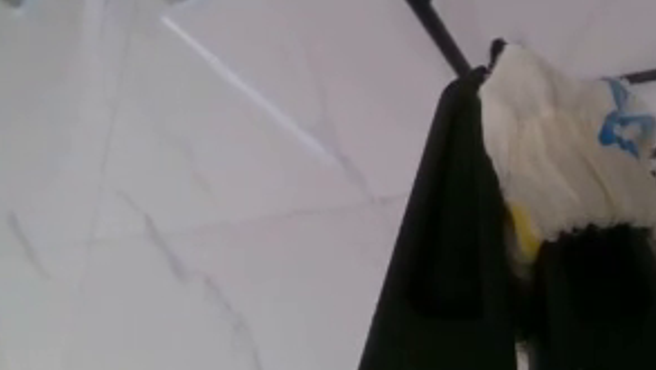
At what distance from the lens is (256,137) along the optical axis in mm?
1515

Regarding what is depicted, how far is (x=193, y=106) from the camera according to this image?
161.2cm

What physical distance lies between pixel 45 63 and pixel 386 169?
971mm

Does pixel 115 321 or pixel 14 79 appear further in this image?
pixel 14 79

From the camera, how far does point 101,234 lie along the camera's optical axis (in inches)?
62.81

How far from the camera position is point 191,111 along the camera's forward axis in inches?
63.39

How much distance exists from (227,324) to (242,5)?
0.706 meters

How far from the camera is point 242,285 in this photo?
1.404 m

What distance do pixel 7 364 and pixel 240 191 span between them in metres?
0.575

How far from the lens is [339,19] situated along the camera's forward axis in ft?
5.013

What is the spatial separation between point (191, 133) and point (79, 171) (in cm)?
28.3

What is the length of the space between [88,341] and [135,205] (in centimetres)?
27.7

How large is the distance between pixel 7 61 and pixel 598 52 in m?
1.448

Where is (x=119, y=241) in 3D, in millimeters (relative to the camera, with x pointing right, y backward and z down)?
(-413, -1568, 109)

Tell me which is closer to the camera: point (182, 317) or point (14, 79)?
point (182, 317)

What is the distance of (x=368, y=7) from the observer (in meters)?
1.504

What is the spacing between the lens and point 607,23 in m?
1.259

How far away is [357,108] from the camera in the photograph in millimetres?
1434

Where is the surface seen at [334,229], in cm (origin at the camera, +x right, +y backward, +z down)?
(1.9, -136.2, 8.1)

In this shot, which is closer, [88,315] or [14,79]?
[88,315]

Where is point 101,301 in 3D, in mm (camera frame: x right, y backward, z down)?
(-434, -1535, 225)
